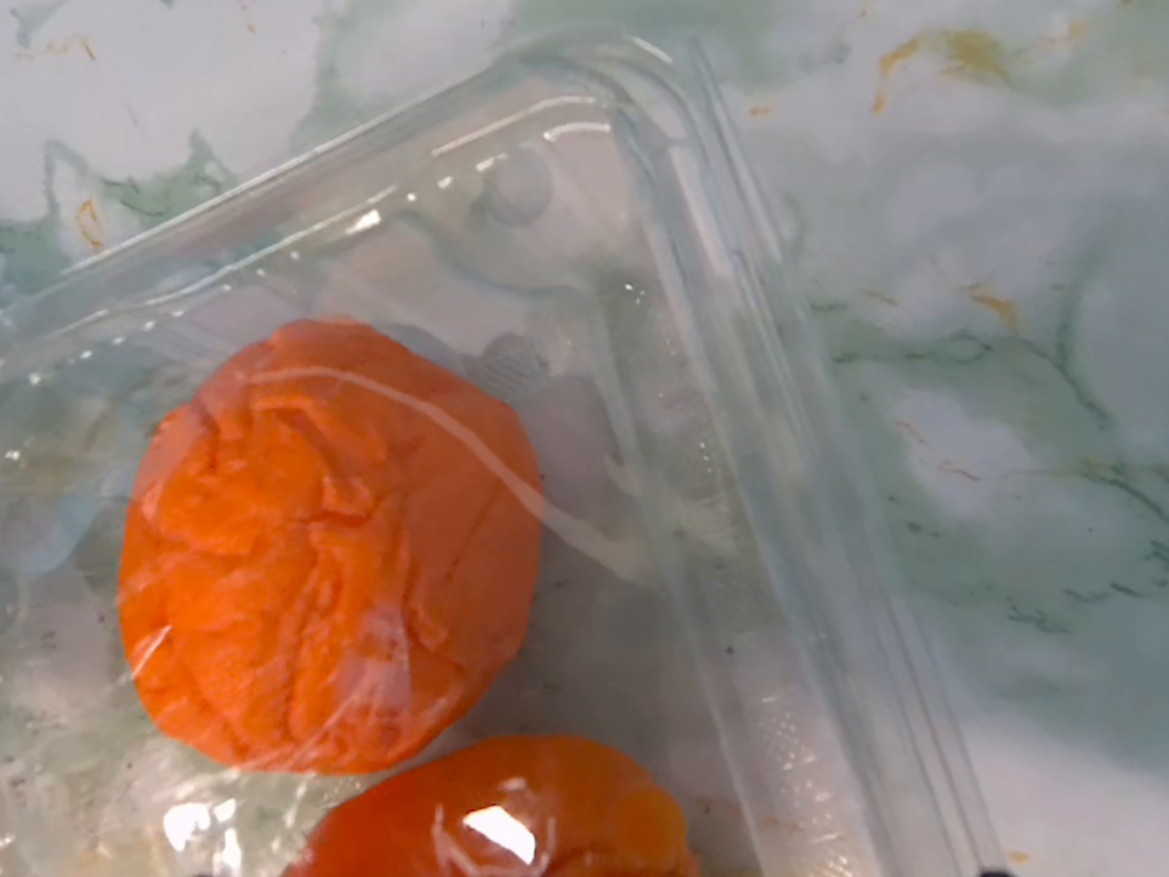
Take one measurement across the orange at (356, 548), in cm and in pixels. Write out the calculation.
Actual size ≈ 6.5 cm
Endpoints: (126, 530), (536, 563)
Size in the image = √((536 − 126)² + (563 − 530)²) = 411 px
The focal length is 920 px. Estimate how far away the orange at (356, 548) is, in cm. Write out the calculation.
Distance from the camera = focal length × actual size ÷ size in the image = 920 × 6.5 ÷ 411 = 14.5 cm
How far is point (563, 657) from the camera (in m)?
0.174
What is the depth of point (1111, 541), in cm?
15.4
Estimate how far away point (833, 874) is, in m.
0.159
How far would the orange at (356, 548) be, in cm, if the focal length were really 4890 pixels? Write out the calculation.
Distance from the camera = focal length × actual size ÷ size in the image = 4890 × 6.5 ÷ 411 = 77.3 cm
